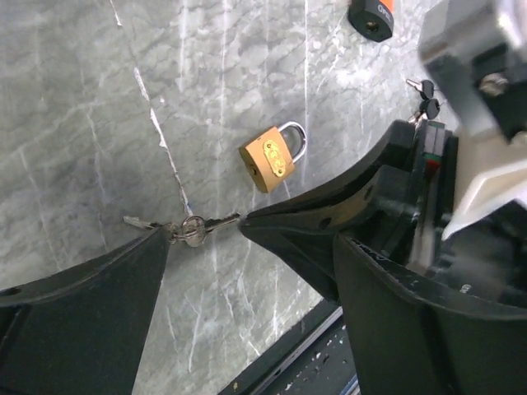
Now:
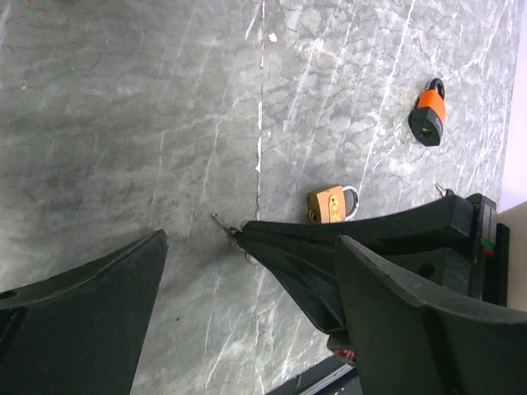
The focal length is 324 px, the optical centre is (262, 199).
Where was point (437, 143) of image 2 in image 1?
[390, 34]
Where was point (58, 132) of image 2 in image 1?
out of view
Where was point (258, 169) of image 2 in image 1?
[163, 144]
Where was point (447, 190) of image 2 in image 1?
[423, 82]
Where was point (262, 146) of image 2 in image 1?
[158, 117]
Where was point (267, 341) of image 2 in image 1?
[244, 309]
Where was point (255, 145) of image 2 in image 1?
[149, 119]
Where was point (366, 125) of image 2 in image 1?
[292, 45]
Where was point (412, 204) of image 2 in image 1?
[382, 113]
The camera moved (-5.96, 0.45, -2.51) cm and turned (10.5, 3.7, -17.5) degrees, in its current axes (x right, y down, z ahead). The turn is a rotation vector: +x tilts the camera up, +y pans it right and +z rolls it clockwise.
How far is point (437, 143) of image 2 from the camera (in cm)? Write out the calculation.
Same point in image 1: (390, 34)
Lens distortion: small
Corrected for the turn = (390, 34) rotated by (-10.5, -3.7, 17.5) degrees = (391, 143)
Disparity in x = 391 − 437 = -46 px
Pixels from centre = 391 − 262 = 129 px
Depth = (focal length × move right − pixels from centre × move ahead) ÷ disparity = (324 × (-5.96) − 129 × (-2.51)) ÷ (-46) = (-1931.04 − (-323.79)) ÷ (-46) = -1607.25 ÷ (-46) = 34.9 cm
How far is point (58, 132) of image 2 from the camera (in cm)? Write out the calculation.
Same point in image 1: out of view, so can't triangulate
Estimated depth ≈ 13.8 cm
